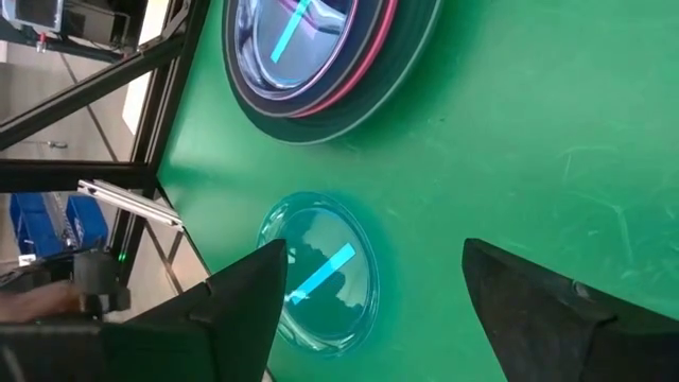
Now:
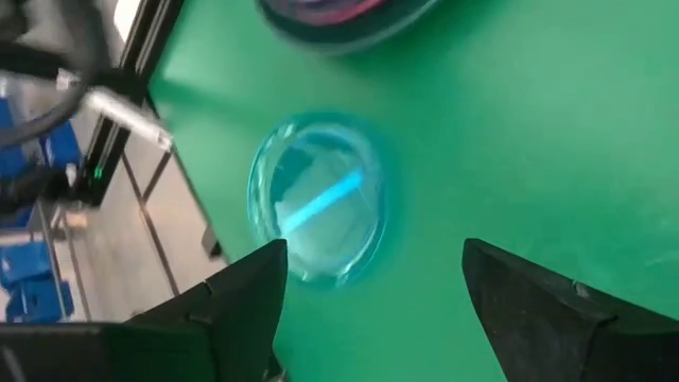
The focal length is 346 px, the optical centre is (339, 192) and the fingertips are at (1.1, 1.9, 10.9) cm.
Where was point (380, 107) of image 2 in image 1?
[360, 182]
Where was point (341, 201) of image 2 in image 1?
[337, 273]
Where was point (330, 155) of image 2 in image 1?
[324, 230]
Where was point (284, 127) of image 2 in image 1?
[282, 204]
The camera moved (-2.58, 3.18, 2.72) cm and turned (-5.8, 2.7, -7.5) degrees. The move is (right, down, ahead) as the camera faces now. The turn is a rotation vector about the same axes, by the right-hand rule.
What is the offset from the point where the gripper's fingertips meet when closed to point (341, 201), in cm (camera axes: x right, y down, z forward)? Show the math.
Match in image 1: (337, 273)
Lens distortion: small
Corrected for the turn = (337, 273) rotated by (5.8, -2.7, 7.5) degrees = (313, 235)
Parallax in y = 235 − 201 = 34 px
Pixels from centre = 235 − 192 = 43 px
Depth = (focal length × move down − pixels from centre × move ahead) ÷ parallax = (346 × 3.18 − 43 × 2.72) ÷ 34 = (1100.28 − 116.96) ÷ 34 = 983.32 ÷ 34 = 28.9 cm
Right of the camera = (x − centre x) × depth ÷ focal length = (341 − 339) × 28.9 ÷ 346 = 0.2 cm
Down from the camera = (y − centre y) × depth ÷ focal length = (201 − 192) × 28.9 ÷ 346 = 0.8 cm
From the fingertips = (right, down, depth) − fingertips = (0.2, 0.8, 28.9) − (1.1, 1.9, 10.9) = (-0.9, -1.1, 18.0) cm
Is that point where the fingertips would close? no
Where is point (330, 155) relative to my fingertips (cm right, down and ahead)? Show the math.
Match in image 1: (324, 230)
Lens distortion: small
Corrected for the turn = (324, 230) rotated by (5.8, -2.7, 7.5) degrees = (305, 192)
Parallax in y = 192 − 155 = 37 px
Pixels from centre = 192 − 192 = 0 px
Depth = (focal length × move down − pixels from centre × move ahead) ÷ parallax = (346 × 3.18 − 0 × 2.72) ÷ 37 = (1100.28 − 0) ÷ 37 = 1100.28 ÷ 37 = 29.7 cm
Right of the camera = (x − centre x) × depth ÷ focal length = (330 − 339) × 29.7 ÷ 346 = -0.8 cm
Down from the camera = (y − centre y) × depth ÷ focal length = (155 − 192) × 29.7 ÷ 346 = -3.2 cm
From the fingertips = (right, down, depth) − fingertips = (-0.8, -3.2, 29.7) − (1.1, 1.9, 10.9) = (-1.9, -5.1, 18.8) cm
Is that point where the fingertips would close? no
